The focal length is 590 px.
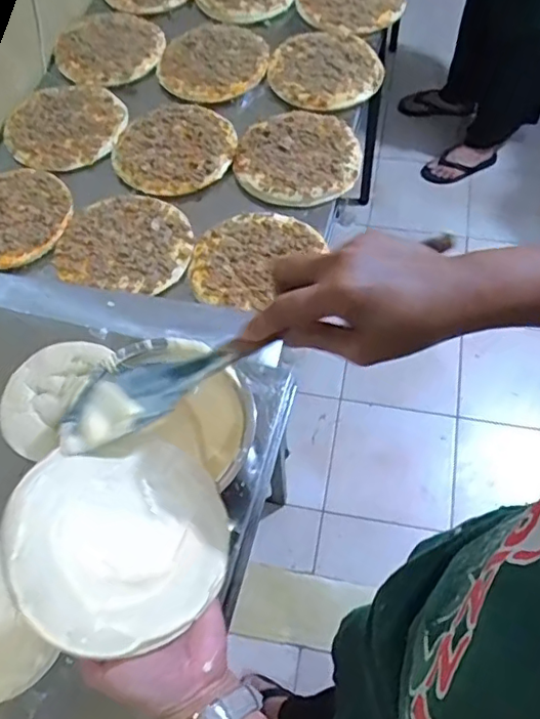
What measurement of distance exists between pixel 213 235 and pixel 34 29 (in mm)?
646

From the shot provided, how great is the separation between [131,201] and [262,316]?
662 mm

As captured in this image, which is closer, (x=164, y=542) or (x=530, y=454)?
(x=164, y=542)

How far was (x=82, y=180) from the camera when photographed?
104.3 cm

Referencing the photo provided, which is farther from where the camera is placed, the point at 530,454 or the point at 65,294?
the point at 530,454

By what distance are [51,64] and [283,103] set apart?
0.471m

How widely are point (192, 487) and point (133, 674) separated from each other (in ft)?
0.419

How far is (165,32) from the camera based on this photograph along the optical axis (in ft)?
4.076

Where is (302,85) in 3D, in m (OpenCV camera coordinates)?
(0.059, -0.492, 1.076)

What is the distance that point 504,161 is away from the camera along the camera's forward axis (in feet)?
6.620

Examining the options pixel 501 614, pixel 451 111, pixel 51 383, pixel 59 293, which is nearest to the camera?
pixel 501 614

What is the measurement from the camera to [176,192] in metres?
0.974

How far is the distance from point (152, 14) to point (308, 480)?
1.096m

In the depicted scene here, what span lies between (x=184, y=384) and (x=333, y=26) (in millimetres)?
1020

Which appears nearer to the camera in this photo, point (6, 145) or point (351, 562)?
point (6, 145)

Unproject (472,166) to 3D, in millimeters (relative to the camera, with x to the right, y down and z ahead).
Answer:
(685, -651, 1999)

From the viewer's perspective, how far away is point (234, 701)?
388 mm

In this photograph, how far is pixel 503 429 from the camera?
4.956ft

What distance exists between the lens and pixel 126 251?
90.2 cm

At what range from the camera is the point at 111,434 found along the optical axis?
418 mm

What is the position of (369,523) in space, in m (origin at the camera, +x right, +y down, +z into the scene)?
(0.242, 0.400, 1.423)

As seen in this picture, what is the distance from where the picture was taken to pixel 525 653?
206mm

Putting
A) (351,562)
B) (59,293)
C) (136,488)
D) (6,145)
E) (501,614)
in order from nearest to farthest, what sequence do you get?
(501,614)
(136,488)
(59,293)
(6,145)
(351,562)
